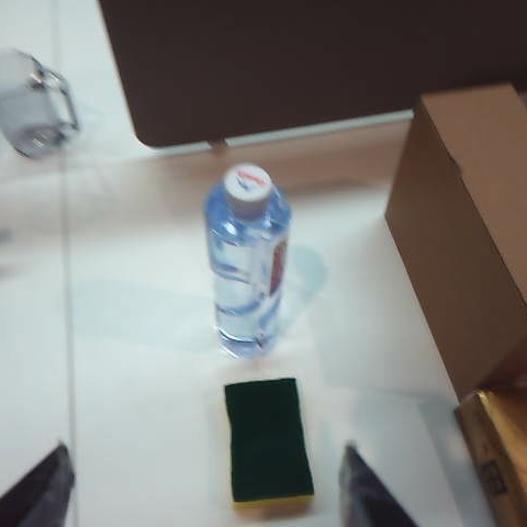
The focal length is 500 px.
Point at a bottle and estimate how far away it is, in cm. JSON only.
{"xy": [246, 265], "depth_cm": 36.4}
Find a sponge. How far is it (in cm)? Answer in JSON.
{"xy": [268, 440], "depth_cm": 44.7}
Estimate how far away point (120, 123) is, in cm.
70.1
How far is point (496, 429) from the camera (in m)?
0.422
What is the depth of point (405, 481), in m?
0.453
